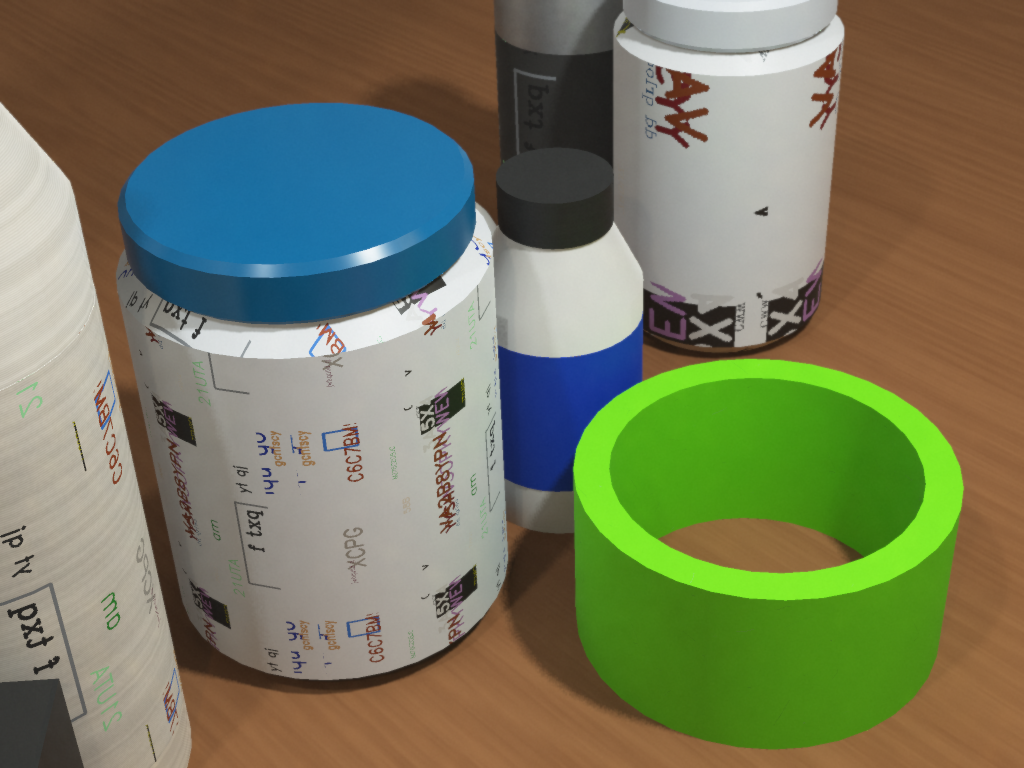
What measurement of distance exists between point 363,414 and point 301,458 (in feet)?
0.058

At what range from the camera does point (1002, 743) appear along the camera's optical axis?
14.98 inches

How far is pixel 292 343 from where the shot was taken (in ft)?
1.121

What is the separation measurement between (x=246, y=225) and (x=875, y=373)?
0.769ft

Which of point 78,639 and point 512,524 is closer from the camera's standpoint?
point 78,639

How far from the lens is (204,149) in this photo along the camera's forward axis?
37.8 centimetres

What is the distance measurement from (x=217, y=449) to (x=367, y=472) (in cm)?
3.4

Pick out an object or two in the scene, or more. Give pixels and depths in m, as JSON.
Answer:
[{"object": "jar", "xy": [319, 384], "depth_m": 0.346}]

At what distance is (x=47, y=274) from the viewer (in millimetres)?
293

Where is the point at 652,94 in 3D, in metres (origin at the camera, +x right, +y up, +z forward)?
(0.041, 0.084, 0.469)

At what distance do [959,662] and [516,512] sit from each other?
0.125 m

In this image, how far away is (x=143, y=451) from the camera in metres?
0.485

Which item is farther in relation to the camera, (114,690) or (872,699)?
(872,699)

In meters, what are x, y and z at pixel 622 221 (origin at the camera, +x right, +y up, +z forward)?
(0.035, 0.051, 0.508)

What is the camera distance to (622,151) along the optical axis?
494 mm

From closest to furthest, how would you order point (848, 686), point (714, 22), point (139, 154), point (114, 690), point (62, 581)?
1. point (62, 581)
2. point (114, 690)
3. point (848, 686)
4. point (714, 22)
5. point (139, 154)

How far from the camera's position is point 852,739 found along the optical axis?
1.257 feet

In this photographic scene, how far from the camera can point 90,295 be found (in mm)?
313
